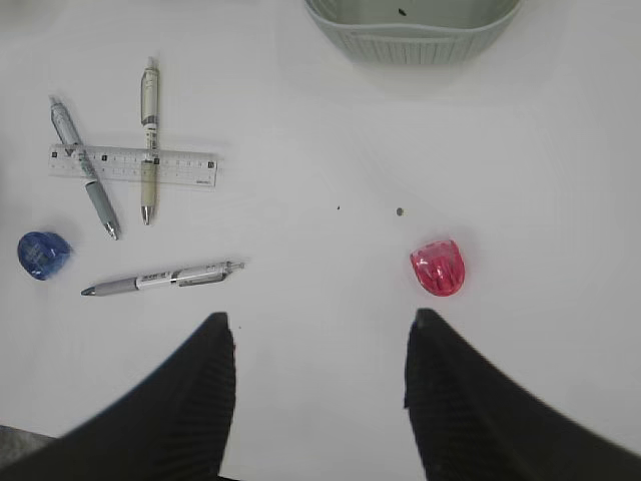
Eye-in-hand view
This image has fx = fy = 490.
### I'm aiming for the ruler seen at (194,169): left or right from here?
left

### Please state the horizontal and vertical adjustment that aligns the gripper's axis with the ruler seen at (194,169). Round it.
0.10 metres left, 0.06 metres down

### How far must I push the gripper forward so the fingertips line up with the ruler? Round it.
0.31 metres

